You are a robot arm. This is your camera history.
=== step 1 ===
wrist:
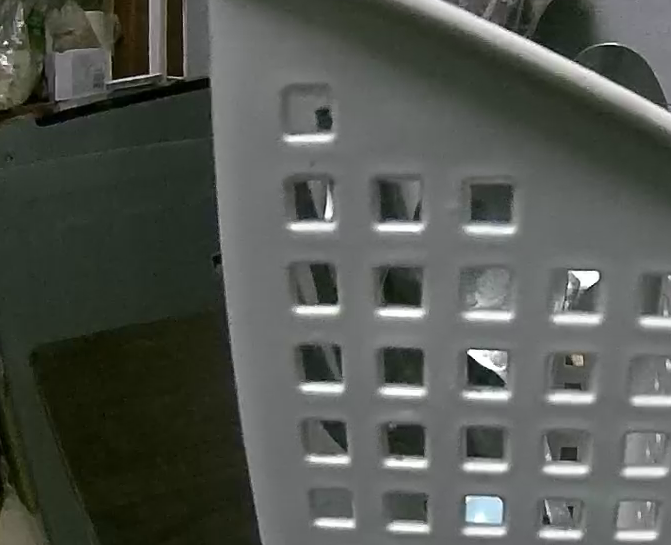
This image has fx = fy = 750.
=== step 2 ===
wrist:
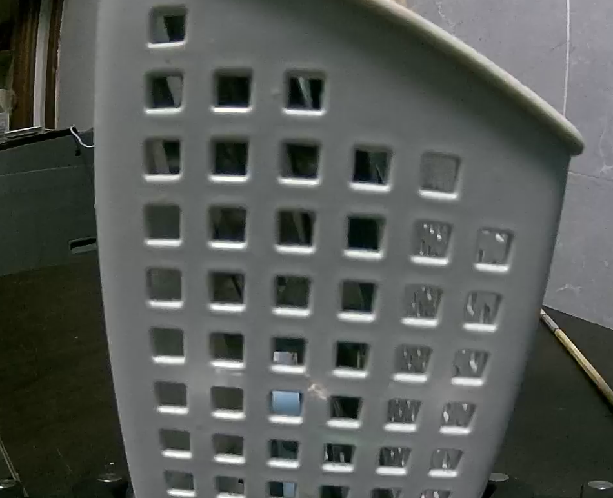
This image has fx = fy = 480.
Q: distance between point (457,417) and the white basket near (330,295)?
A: about 32 mm
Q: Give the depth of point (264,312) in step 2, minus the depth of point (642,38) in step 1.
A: -501 mm
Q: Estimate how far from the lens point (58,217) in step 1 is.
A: about 1035 mm
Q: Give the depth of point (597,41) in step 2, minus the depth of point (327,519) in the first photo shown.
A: 285 mm
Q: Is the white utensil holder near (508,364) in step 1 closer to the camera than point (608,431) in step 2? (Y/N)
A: Y
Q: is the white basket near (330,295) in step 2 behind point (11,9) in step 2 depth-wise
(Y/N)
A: N
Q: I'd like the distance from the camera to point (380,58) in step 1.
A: about 81 mm
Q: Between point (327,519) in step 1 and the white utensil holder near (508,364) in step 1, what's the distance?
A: about 34 mm
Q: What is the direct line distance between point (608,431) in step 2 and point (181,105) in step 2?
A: about 284 mm
